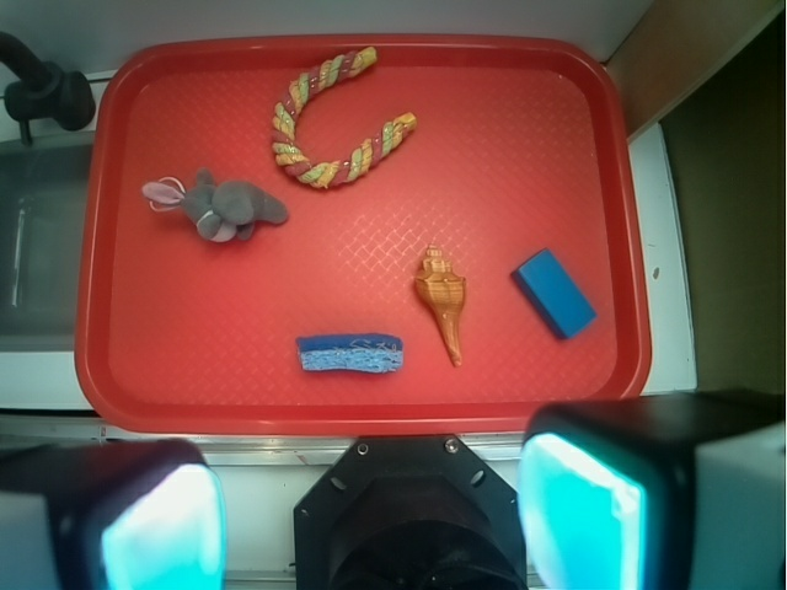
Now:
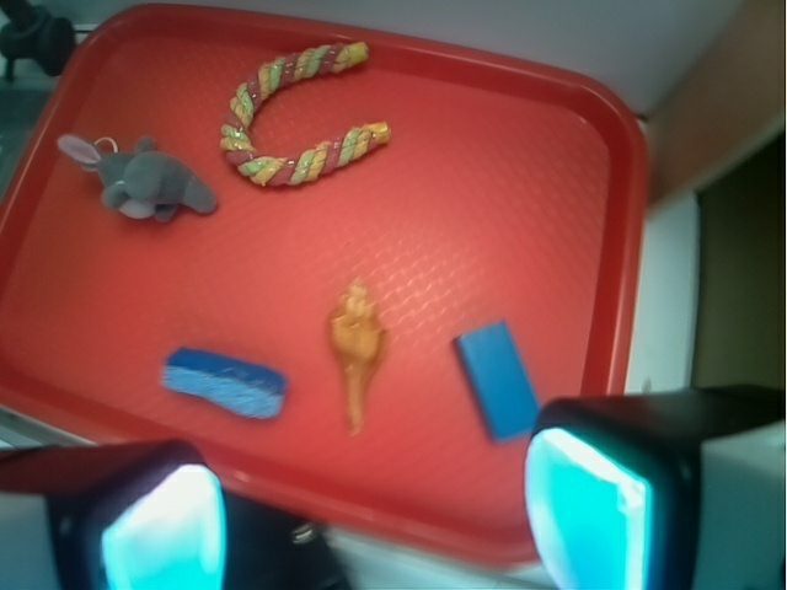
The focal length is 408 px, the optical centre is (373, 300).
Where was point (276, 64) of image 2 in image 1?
[302, 81]
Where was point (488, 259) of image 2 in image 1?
[519, 205]
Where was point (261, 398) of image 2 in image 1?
[386, 356]
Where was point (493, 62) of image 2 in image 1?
[482, 43]
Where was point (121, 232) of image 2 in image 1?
[208, 258]
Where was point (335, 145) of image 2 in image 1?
[376, 141]
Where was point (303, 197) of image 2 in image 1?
[358, 190]
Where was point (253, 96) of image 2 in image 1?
[292, 113]
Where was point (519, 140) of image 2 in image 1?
[516, 104]
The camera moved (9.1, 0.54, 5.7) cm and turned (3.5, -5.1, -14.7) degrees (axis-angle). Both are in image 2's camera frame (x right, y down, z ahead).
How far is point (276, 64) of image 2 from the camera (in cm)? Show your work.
Same point in image 1: (302, 81)
Lens distortion: too large to triangulate
Estimated depth ≈ 30.9 cm
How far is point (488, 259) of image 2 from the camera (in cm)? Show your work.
Same point in image 1: (519, 205)
Lens distortion: small
Without the rotation = (519, 205) rotated by (-3.5, 5.1, 14.7) degrees = (576, 273)
Disparity in x = 576 − 488 = 88 px
Pixels from centre = 576 − 373 = 203 px
Depth = (focal length × move right − pixels from centre × move ahead) / disparity = (408 × 9.1 − 203 × 5.7) / 88 = (3712.8 − 1157.1) / 88 = 2555.7 / 88 = 29.0 cm
